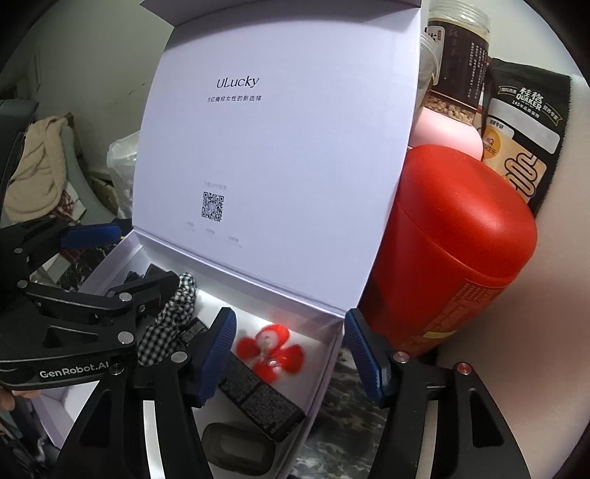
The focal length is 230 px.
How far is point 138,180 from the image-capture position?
175 mm

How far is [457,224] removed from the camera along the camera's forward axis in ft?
0.256

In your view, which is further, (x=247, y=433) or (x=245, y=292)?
(x=245, y=292)

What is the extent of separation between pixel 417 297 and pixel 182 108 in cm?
21.2

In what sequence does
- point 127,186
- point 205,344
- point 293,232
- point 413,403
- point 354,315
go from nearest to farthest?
1. point 413,403
2. point 205,344
3. point 354,315
4. point 293,232
5. point 127,186

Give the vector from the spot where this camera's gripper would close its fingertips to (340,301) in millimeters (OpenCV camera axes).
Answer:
(30, -5, 10)

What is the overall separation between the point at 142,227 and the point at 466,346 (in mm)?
304

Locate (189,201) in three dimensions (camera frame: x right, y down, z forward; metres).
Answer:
(-0.077, -0.038, 0.158)

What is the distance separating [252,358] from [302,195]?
13.4 cm

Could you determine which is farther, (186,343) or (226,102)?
(186,343)

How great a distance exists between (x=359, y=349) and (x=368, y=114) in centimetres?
11.8

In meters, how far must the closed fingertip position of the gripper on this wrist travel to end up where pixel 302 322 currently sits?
0.046

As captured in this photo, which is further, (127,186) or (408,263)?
(127,186)

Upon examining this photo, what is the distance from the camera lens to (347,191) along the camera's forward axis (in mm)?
118

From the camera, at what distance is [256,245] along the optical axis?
0.148 m

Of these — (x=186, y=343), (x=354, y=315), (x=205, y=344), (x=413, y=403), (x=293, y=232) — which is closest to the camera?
(x=413, y=403)

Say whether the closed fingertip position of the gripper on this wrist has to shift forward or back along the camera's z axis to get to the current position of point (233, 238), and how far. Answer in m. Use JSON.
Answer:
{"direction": "forward", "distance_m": 0.023}

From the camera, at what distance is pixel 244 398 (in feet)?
0.379

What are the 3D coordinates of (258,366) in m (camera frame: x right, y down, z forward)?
(-0.026, 0.092, 0.165)

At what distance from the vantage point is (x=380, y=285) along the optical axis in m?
0.138

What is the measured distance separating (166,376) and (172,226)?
0.140 metres

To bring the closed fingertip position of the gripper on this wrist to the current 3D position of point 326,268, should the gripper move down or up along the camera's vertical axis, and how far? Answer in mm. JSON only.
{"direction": "up", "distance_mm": 27}

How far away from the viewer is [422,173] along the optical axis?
0.093 metres

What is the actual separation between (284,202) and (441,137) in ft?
0.436

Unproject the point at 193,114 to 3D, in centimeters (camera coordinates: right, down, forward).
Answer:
(-7.3, -10.3, 13.6)

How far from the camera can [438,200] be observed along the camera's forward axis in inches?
3.33

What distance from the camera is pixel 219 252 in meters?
0.161
